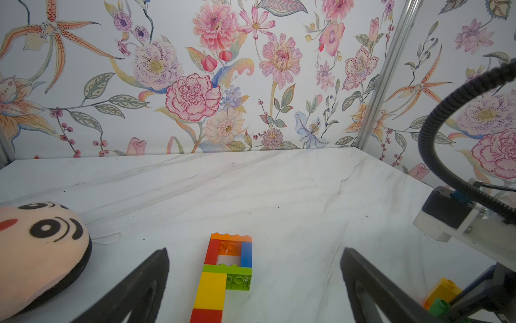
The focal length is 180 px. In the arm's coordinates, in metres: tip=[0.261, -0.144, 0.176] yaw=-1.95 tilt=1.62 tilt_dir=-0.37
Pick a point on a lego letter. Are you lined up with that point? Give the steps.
Lego letter: at (226, 272)
Where the gripper would land if lowered vertically: below the image
Error right in the image ≈ -0.018 m
Error up in the image ≈ 0.085 m
Image right, in the arm's axes = (cos(yaw), sin(yaw)) = (cos(-1.95), sin(-1.95)) = (-0.370, -0.929)
Image up, in the arm's axes = (-sin(yaw), cos(yaw)) = (0.929, -0.370)
Move = error right × image right + error up × image up = -0.018 × (-0.370, -0.929) + 0.085 × (0.929, -0.370) = (0.086, -0.015) m
Target = tip + move = (0.261, -0.144) + (0.086, -0.015) = (0.347, -0.159) m
Length of the move = √(0.086² + (-0.015)²) = 0.087 m
Lined up (within 0.02 m)? 0.087 ≥ 0.02, so no
